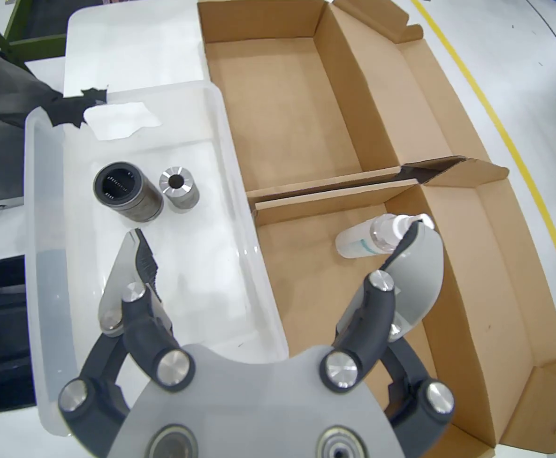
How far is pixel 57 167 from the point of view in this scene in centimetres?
24.3

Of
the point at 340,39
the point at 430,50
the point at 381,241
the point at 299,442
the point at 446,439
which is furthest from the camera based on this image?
the point at 430,50

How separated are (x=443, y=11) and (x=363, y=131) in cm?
236.7

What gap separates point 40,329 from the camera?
0.166 metres

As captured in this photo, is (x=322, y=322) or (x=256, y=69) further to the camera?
(x=256, y=69)

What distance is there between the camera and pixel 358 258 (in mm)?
319

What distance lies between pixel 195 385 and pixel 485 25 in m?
3.084

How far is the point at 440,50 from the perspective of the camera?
1418 millimetres

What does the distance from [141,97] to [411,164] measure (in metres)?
0.326

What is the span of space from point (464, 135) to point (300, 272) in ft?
1.336

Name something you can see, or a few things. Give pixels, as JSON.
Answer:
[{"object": "small clear plastic spray bottle", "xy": [363, 241]}]

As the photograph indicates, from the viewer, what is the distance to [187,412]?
0.171 ft

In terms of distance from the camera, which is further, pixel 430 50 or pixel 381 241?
pixel 430 50

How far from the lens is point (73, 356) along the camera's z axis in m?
0.235

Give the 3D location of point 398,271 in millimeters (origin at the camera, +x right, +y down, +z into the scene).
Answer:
(46, 16, 88)

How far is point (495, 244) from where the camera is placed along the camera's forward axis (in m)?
0.366

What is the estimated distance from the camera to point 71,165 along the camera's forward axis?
277 mm

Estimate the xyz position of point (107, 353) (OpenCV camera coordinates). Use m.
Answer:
(-0.061, 0.045, 0.077)
